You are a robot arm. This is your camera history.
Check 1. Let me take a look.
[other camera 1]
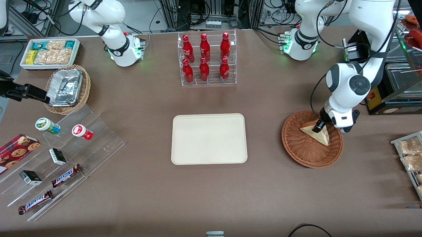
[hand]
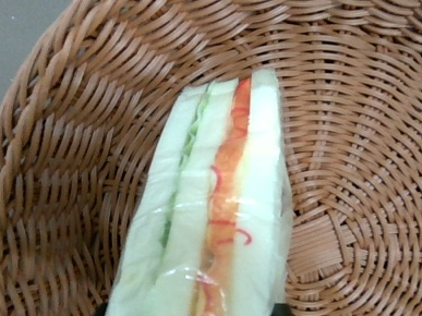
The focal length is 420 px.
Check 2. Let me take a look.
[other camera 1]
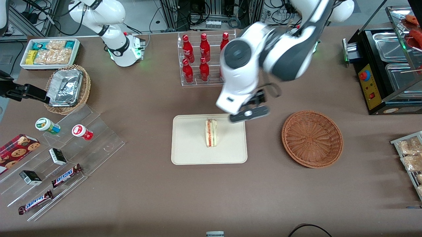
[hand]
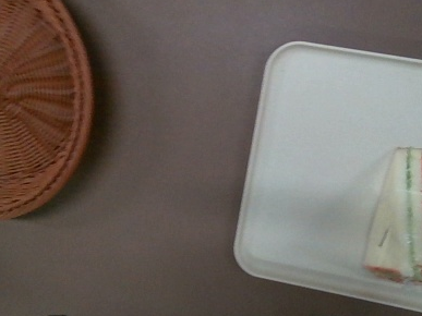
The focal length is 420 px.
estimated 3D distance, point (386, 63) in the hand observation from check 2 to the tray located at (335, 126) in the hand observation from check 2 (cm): 8.1
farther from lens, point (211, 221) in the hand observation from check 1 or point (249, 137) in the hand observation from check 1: point (249, 137) in the hand observation from check 1
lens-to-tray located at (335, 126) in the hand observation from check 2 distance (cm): 45.0
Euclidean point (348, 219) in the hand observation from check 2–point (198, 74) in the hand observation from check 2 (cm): 23.1
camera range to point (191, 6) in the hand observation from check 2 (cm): 47.0
